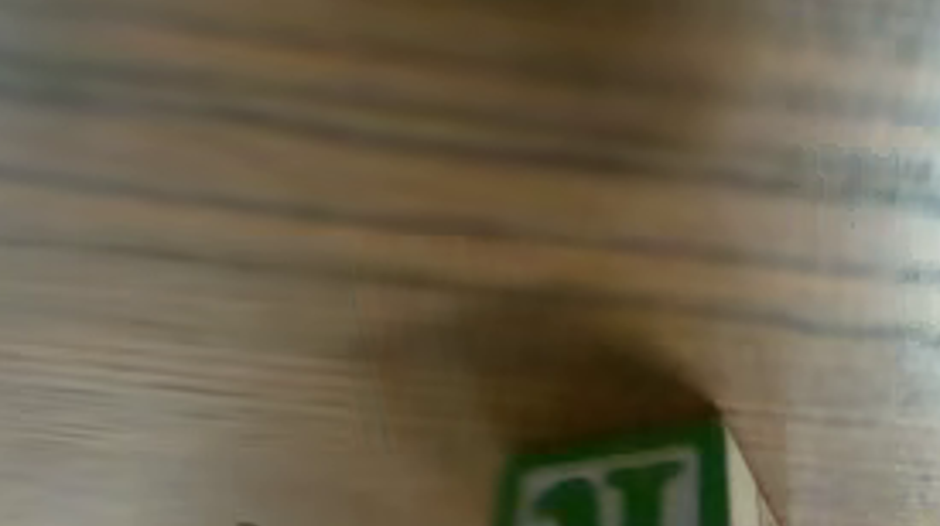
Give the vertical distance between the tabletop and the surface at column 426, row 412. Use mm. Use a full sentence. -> The surface at column 426, row 412 is 0 millimeters above the tabletop.
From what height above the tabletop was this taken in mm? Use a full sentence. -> The lens's height over the tabletop is 88 millimeters.
